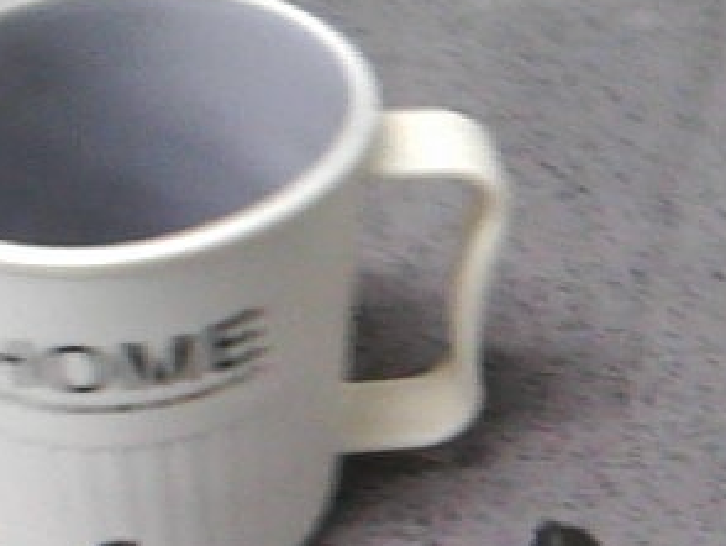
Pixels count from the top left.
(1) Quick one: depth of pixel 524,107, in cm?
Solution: 36.9 centimetres
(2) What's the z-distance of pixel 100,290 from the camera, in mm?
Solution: 171 millimetres
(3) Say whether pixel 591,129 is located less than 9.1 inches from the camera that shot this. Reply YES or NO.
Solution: NO
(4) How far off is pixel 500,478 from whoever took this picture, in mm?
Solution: 263 millimetres
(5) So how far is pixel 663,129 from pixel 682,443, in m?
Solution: 0.122 metres
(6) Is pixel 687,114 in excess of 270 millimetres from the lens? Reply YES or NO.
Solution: YES
